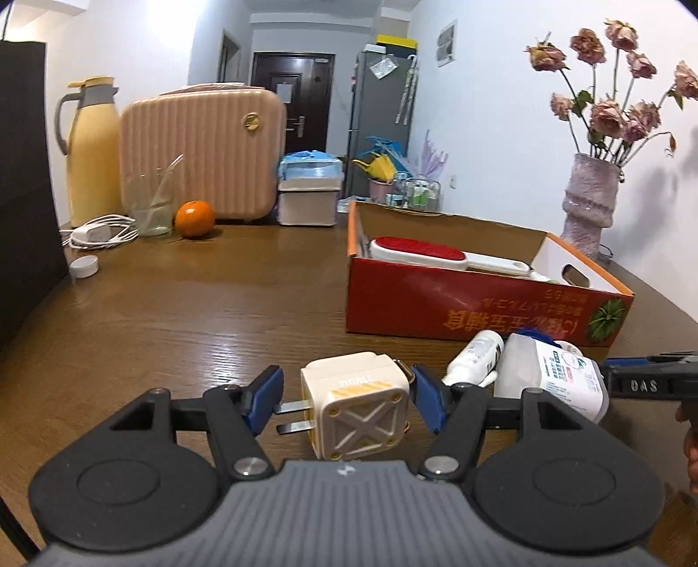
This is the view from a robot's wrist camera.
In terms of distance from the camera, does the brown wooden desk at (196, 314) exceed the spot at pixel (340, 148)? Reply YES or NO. NO
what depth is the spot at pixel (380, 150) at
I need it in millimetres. 2663 mm.
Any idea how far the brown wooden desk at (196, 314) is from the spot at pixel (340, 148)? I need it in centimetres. I get 464.5 cm.
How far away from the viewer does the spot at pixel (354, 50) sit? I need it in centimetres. The depth is 371.7 cm.
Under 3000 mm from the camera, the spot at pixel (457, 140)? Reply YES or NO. YES
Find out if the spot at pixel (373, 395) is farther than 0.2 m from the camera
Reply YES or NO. NO
